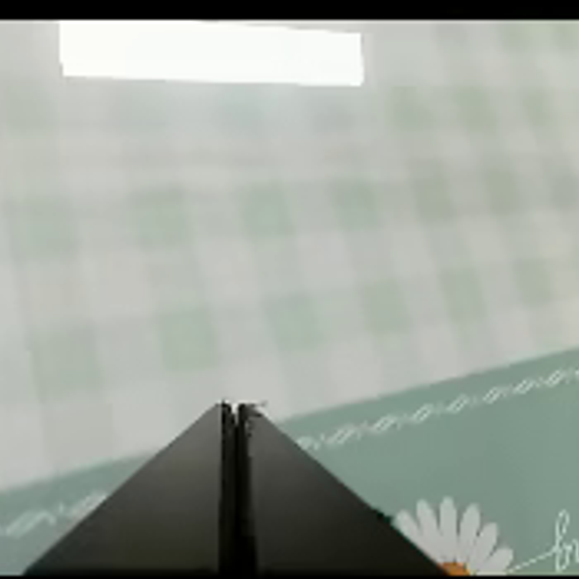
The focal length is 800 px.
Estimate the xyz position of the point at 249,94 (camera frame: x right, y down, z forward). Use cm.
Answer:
(-2.9, -14.2, 57.9)

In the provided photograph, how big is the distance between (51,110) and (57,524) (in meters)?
0.252

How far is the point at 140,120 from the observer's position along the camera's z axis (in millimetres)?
526

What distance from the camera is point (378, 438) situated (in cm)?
54.0

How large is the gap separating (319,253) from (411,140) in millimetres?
145

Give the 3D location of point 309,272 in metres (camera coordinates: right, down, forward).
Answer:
(0.014, -0.011, 0.557)

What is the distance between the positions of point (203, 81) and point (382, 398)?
0.255 metres

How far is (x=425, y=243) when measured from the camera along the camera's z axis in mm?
622

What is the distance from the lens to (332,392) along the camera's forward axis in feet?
1.753

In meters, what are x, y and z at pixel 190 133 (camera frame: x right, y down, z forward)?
(-0.068, -0.106, 0.542)

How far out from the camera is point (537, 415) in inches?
24.27

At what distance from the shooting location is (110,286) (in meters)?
0.480

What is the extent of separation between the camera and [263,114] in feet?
1.902

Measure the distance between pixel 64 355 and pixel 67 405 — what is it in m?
0.029

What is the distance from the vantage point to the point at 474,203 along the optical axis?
2.176ft

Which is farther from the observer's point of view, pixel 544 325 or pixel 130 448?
pixel 544 325

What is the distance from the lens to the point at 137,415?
46.2 centimetres

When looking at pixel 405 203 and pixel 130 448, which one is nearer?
pixel 130 448

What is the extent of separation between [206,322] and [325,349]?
0.088m

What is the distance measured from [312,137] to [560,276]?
0.250 m
